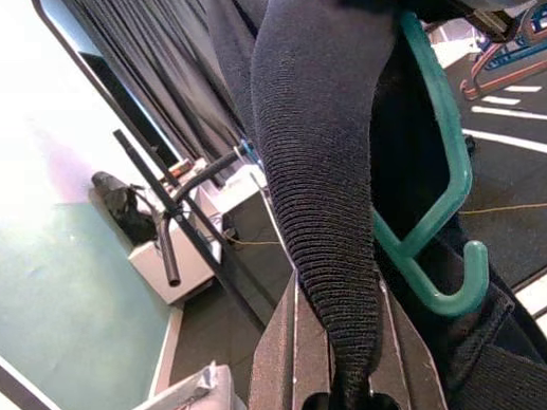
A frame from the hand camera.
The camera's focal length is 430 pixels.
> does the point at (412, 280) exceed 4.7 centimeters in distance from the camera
Yes
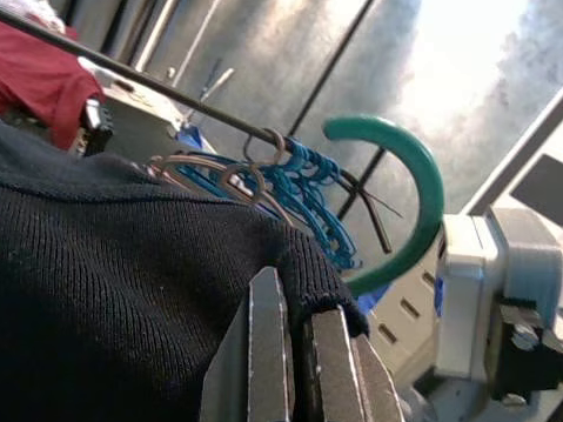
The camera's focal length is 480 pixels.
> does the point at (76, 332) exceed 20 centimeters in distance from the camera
No
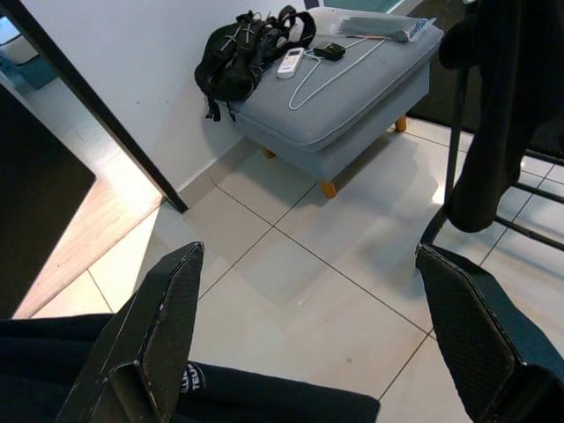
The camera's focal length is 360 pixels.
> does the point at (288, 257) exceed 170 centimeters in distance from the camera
No
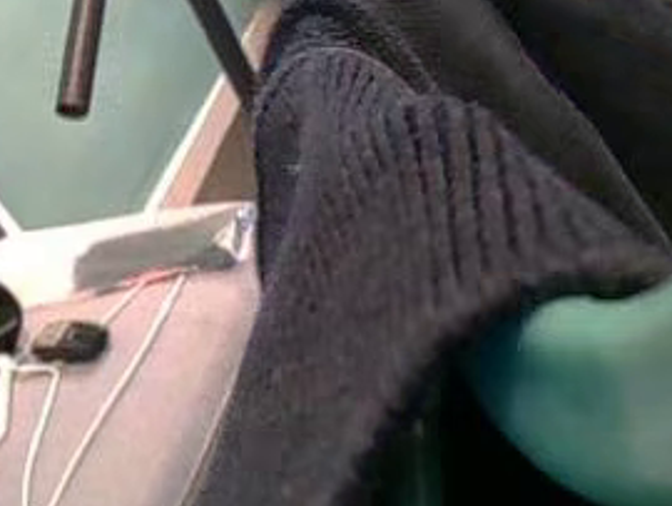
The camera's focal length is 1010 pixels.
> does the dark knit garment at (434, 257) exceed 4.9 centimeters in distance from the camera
Yes
